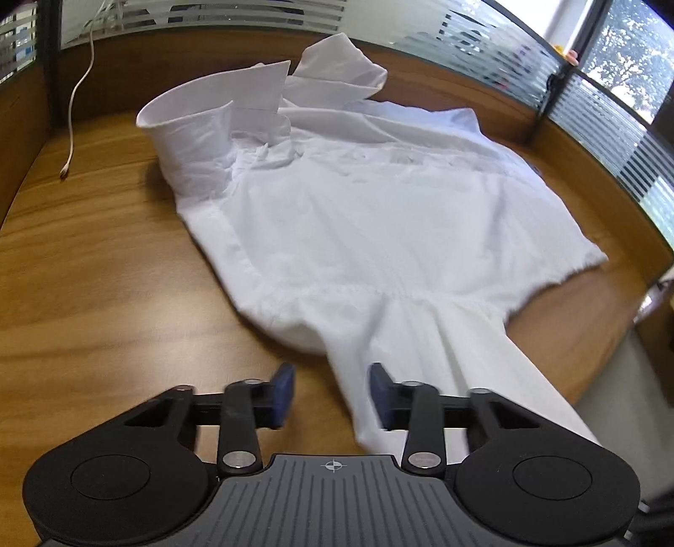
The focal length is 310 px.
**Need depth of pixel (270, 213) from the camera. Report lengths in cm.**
26 cm

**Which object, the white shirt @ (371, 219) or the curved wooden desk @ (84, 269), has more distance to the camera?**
the white shirt

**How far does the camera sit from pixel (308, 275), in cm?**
23 cm

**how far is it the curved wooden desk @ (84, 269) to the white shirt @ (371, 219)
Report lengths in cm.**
26 cm

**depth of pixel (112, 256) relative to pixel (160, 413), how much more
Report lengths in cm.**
13 cm

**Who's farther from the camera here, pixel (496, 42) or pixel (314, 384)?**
pixel (496, 42)

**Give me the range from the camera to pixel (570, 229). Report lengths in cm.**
46 cm

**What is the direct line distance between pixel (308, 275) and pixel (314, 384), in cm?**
8 cm

